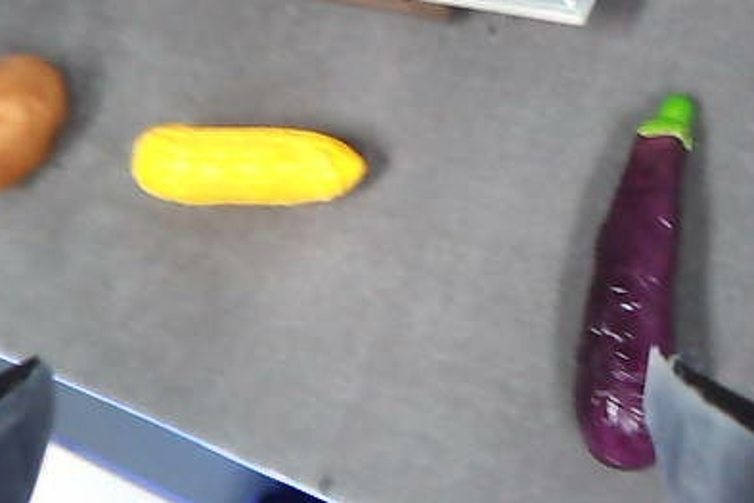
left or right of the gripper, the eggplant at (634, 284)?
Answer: Right
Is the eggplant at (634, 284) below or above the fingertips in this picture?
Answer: Above
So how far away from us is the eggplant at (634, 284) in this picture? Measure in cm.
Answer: 35.6 centimeters
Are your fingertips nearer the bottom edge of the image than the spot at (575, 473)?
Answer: No
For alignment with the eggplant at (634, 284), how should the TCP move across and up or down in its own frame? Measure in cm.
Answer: Right: 11.3 centimeters, down: 8.4 centimeters
